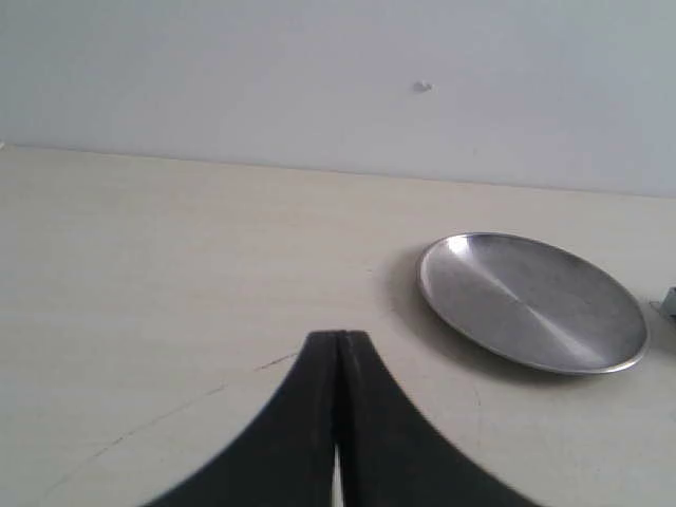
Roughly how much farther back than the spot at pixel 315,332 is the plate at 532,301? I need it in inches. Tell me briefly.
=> Close to 2.7 inches.
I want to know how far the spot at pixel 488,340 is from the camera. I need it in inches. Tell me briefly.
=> 16.7 inches, roughly.
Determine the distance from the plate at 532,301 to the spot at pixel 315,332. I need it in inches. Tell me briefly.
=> Best guess: 8.2 inches.
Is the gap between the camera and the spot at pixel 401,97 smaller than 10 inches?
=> No
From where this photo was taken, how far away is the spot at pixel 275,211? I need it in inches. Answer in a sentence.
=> Its depth is about 22.7 inches.
